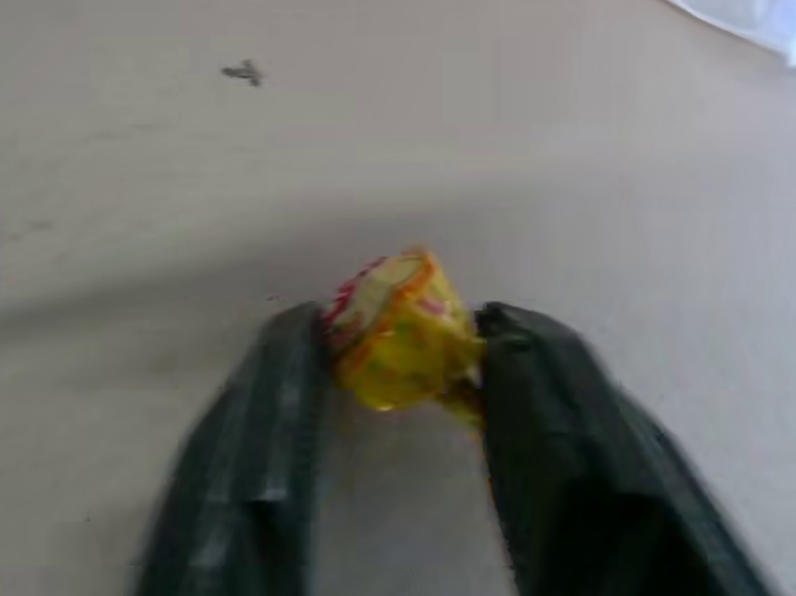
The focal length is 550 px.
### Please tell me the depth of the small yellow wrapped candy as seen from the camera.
9 cm.

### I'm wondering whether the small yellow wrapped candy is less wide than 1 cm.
Nope.

